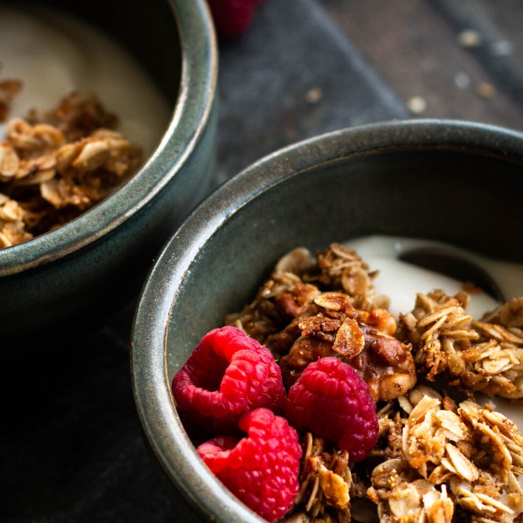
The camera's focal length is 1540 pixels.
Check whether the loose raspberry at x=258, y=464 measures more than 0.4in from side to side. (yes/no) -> yes
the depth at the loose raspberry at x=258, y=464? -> Estimated at 302mm.
